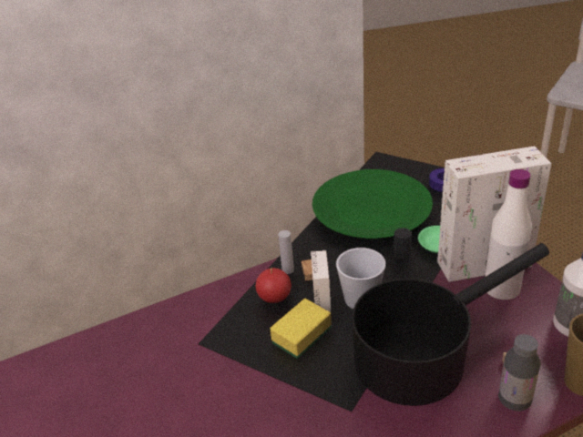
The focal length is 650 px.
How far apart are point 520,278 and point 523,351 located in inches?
9.48

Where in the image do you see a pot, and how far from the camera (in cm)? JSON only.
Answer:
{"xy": [420, 333], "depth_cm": 103.9}

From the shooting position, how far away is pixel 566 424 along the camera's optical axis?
2.951 ft

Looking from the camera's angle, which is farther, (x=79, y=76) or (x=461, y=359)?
(x=79, y=76)

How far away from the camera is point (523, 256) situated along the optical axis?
3.275 feet

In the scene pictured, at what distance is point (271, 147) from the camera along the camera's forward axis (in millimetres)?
1522

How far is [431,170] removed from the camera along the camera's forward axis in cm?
142.6

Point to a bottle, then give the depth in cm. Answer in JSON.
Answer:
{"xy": [510, 234], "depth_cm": 101.3}

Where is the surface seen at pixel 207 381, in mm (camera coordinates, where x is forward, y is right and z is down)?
(998, -129, 251)

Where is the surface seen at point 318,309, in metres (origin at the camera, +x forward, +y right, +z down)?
(1.054, 0.044, 0.148)

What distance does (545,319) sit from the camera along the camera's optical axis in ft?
3.45

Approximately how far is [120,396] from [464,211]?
2.002 feet

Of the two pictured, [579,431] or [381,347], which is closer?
[381,347]

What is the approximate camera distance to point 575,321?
907 millimetres

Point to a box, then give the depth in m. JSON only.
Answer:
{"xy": [481, 204], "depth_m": 1.047}

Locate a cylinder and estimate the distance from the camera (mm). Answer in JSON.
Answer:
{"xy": [286, 251], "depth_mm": 1154}

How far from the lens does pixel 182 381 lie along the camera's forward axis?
1002 mm

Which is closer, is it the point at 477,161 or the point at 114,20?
the point at 477,161

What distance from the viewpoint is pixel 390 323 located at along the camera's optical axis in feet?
3.47

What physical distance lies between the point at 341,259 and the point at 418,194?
31.9 centimetres

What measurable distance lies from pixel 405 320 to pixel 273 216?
64.3 centimetres
